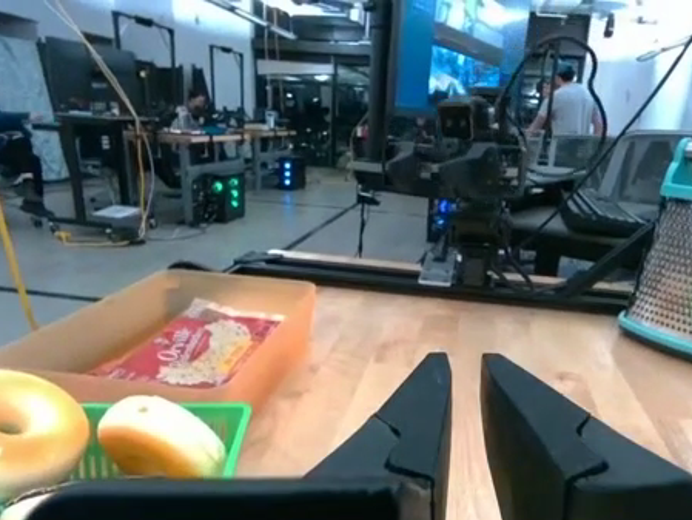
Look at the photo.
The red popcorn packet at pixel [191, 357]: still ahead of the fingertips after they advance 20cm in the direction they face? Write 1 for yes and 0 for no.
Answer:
1
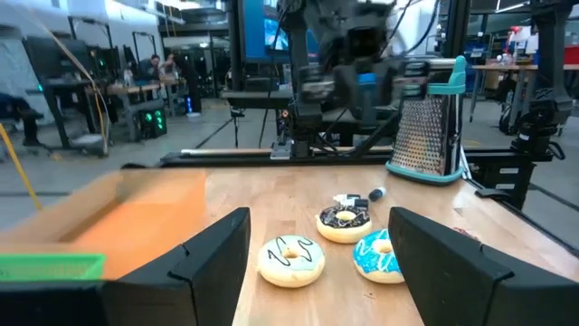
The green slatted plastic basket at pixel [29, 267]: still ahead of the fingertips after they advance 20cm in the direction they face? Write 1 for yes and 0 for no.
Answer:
0
